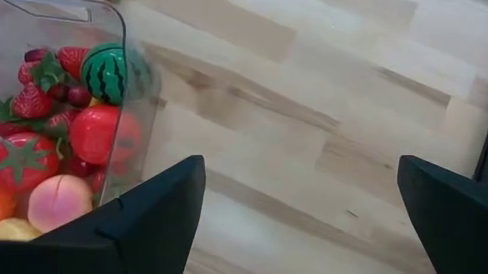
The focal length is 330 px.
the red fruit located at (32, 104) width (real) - 31 millimeters
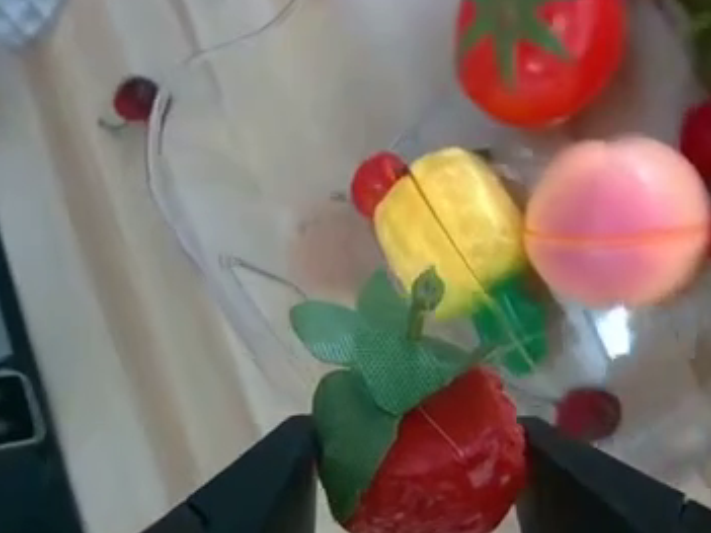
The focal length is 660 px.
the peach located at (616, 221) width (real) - 51 millimeters
